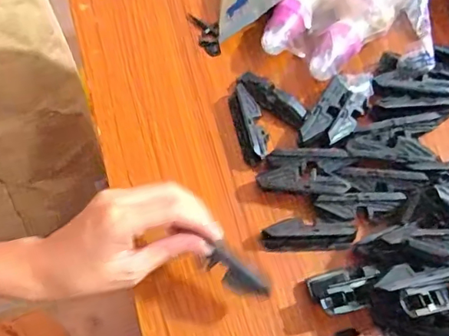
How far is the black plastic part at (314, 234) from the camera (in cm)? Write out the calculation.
Endpoints: (260, 234), (356, 234)
Real span ≈ 7.5 cm
Span in the image = 356 - 260 = 96 px
Focal length ≈ 500 px
Distance = focal length * real span / span in the image = 500 * 7.5 / 96 = 39.1 cm
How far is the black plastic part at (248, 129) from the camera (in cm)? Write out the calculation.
Endpoints: (238, 82), (260, 163)
Real span ≈ 7.1 cm
Span in the image = sqrt((260 - 238)^2 + (163 - 82)^2) = 84 px
Distance = focal length * real span / span in the image = 500 * 7.1 / 84 = 42.3 cm
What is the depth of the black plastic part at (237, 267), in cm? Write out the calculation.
Endpoints: (211, 250), (267, 296)
Real span ≈ 4.8 cm
Span in the image = sqrt((267 - 211)^2 + (296 - 250)^2) = 72 px
Distance = focal length * real span / span in the image = 500 * 4.8 / 72 = 33.3 cm
